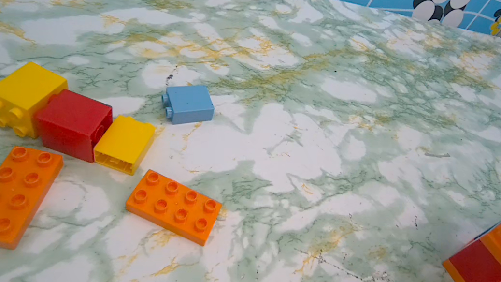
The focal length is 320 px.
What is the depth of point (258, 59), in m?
0.418
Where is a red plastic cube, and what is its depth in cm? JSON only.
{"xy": [73, 121], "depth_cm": 23.9}
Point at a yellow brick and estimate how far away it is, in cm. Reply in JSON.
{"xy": [121, 149], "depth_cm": 25.5}
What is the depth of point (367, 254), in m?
0.284
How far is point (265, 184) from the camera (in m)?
0.296
